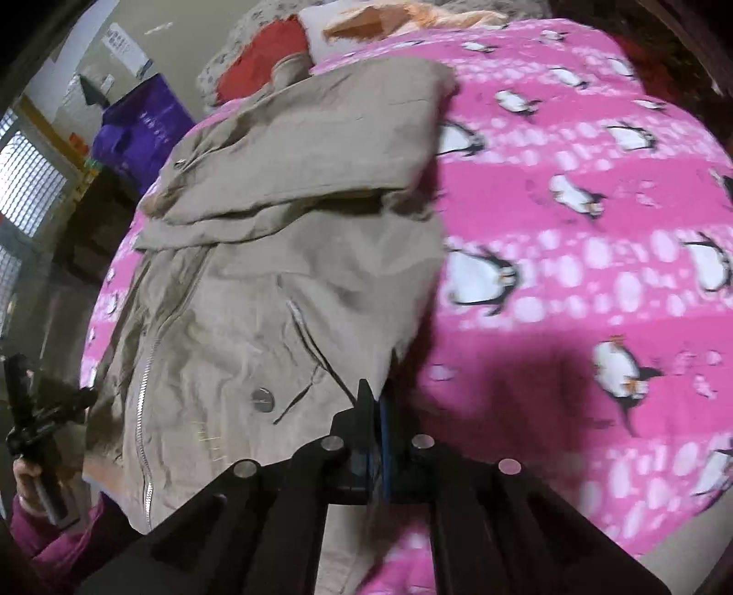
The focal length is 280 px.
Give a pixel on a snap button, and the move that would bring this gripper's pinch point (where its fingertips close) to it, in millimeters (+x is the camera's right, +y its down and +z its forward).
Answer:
(262, 399), offset (-70, 18, 34)

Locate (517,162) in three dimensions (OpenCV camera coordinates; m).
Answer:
(0.117, -0.120, 0.180)

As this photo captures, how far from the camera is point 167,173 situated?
33.9 centimetres

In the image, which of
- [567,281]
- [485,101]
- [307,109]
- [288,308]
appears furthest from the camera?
[307,109]

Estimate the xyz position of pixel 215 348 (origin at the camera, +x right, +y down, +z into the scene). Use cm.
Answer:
(-11.9, 2.7, 19.2)

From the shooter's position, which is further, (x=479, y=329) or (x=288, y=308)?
(x=288, y=308)

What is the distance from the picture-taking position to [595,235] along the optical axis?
0.138m

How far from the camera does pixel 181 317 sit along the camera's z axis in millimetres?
219

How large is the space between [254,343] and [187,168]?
0.276 m

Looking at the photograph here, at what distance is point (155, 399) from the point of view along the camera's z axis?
0.593 feet

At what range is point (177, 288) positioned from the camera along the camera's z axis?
0.244 metres

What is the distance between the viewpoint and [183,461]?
15.9cm

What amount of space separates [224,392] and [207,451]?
4.7 centimetres

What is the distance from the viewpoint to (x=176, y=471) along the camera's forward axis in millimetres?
157

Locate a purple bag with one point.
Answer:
(137, 128)

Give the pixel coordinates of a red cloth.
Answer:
(260, 55)

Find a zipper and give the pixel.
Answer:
(144, 389)

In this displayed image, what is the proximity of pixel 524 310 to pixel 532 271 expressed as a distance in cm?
2.7

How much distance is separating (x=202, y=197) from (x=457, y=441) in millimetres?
332

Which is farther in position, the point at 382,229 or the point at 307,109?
the point at 307,109

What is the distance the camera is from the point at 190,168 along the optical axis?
274mm
